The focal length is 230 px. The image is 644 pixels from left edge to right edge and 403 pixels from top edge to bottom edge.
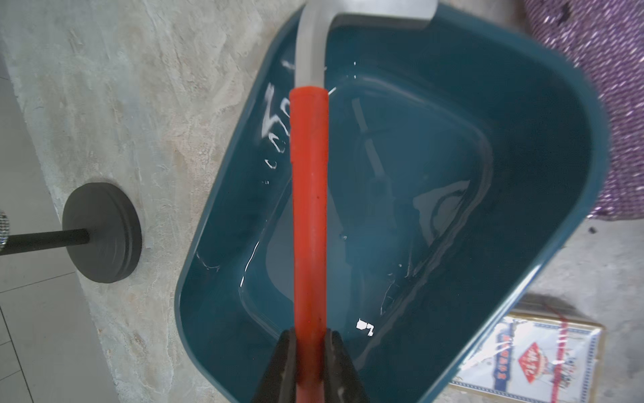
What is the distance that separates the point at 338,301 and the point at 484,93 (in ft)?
0.547

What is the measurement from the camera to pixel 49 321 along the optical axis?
11.50 inches

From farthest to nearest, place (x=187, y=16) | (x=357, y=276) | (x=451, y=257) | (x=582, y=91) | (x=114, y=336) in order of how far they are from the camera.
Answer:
1. (x=114, y=336)
2. (x=187, y=16)
3. (x=357, y=276)
4. (x=451, y=257)
5. (x=582, y=91)

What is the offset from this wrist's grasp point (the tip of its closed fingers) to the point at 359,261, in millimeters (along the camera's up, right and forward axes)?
(10, 35, 87)

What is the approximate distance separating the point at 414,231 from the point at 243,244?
141 mm

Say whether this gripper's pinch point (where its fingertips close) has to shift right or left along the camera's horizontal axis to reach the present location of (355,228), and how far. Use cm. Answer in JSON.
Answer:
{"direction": "right", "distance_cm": 3.2}

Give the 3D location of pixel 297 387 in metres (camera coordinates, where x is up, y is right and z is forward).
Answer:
(-0.060, -0.006, 0.080)

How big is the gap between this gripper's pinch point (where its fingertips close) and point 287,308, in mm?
119

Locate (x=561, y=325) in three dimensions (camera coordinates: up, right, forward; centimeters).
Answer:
(-6.8, 15.1, 13.8)

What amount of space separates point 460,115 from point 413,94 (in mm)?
33

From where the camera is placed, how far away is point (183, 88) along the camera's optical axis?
0.216 meters

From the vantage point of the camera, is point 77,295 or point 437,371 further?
point 77,295

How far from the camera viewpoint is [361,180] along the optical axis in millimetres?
175

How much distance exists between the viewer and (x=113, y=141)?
25.0 cm

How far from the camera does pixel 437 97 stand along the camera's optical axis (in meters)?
0.152

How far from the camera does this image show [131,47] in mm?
230

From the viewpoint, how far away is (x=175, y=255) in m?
0.242

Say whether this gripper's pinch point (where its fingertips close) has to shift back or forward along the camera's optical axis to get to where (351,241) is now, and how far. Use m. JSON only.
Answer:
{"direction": "forward", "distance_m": 0.087}

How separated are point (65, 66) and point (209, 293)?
0.309 metres

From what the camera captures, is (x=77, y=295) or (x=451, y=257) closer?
(x=451, y=257)

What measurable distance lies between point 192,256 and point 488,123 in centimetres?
21.3

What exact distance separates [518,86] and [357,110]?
92 millimetres

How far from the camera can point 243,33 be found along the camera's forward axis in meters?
0.193

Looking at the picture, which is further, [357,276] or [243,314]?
[243,314]

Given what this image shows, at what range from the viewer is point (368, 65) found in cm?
16.1

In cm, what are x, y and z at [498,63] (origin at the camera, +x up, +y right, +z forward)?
(6.0, 8.2, 10.1)

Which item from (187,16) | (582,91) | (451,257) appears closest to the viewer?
(582,91)
